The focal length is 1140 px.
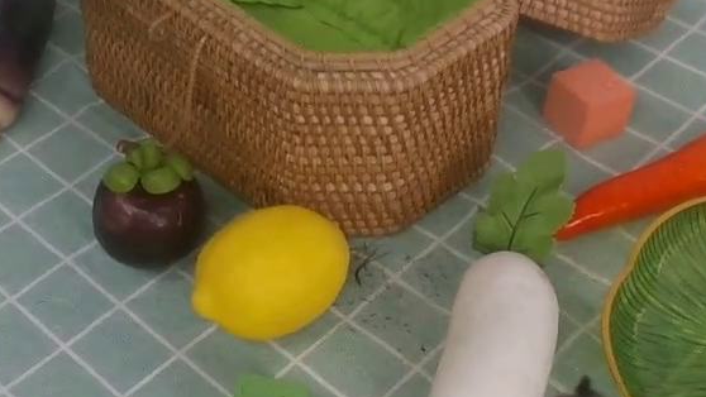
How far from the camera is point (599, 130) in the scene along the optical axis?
2.408 feet

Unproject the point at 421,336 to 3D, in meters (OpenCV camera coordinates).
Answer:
(0.036, 0.074, 0.621)

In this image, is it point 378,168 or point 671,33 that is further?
point 671,33

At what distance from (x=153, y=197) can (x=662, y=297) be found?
273 millimetres

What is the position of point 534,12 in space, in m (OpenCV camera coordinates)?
(0.109, -0.113, 0.713)

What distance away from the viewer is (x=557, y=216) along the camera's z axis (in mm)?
628

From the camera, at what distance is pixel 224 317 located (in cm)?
58.4

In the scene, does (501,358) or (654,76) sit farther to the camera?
(654,76)

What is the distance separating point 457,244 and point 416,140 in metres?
0.077

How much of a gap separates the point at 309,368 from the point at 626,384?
0.156m

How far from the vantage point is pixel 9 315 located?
61.4 cm

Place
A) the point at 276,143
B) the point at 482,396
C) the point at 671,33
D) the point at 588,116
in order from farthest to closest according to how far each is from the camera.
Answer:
the point at 671,33 > the point at 588,116 > the point at 276,143 > the point at 482,396

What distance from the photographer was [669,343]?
61.8cm

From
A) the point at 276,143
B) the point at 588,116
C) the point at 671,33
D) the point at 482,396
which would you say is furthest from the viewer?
the point at 671,33

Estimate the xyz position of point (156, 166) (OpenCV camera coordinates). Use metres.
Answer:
(-0.108, -0.018, 0.623)

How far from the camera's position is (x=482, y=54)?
62.1 cm

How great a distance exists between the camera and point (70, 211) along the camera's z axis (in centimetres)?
67.2

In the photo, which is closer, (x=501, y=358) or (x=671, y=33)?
(x=501, y=358)

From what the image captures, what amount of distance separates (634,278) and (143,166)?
26.5 centimetres

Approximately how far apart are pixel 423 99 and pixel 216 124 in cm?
12.2

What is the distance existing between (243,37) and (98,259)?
15.7 centimetres

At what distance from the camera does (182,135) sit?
0.685 meters

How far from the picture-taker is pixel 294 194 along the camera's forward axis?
0.635 meters
